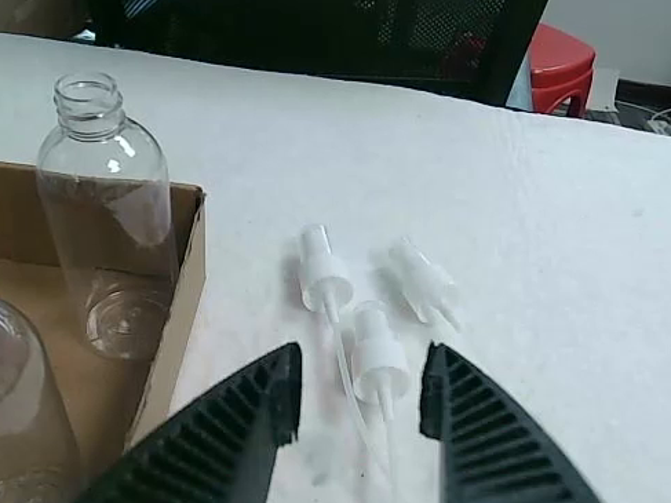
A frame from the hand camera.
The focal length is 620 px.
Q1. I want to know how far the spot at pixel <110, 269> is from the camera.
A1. 22.4 centimeters

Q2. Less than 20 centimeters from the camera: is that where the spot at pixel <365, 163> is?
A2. Nope

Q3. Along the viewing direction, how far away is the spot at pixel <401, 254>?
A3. 31.0 centimeters

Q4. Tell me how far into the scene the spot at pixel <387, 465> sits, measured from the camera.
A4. 23.3 centimeters

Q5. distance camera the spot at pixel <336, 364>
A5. 26.7 centimeters

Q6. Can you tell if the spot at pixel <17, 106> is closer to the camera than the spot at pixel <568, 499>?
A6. Nope

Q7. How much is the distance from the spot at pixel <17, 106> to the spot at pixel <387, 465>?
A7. 32.5 centimeters

